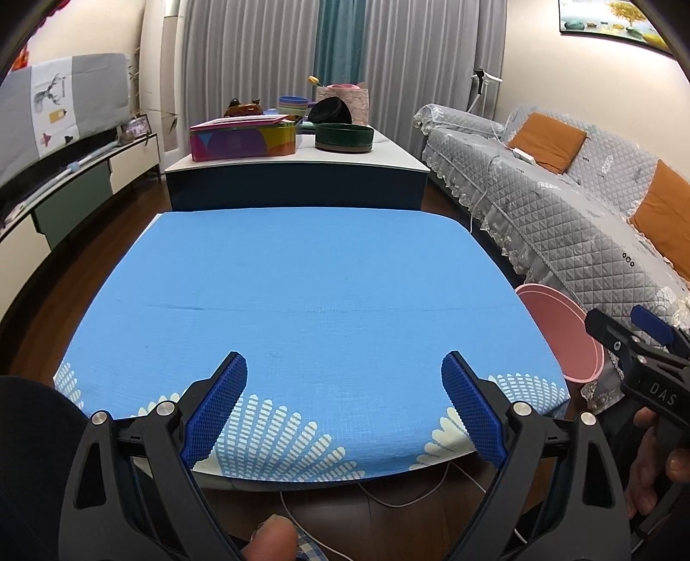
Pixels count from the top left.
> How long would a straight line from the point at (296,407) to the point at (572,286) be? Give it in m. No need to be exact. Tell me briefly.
approx 0.84 m
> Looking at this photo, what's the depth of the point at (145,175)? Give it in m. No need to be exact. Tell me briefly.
The camera is 1.63 m from the point at (145,175).
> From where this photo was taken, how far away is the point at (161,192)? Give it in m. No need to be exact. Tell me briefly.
Looks like 1.51 m.
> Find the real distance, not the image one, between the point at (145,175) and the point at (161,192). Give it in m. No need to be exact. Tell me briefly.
Just about 0.45 m.
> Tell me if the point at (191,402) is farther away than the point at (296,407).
no
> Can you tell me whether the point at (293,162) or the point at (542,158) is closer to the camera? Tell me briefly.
The point at (293,162) sits closer.
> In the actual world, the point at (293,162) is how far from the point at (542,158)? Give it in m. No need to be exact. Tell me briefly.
~1.49 m
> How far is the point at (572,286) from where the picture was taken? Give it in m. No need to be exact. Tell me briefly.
Roughly 0.60 m from the viewpoint.
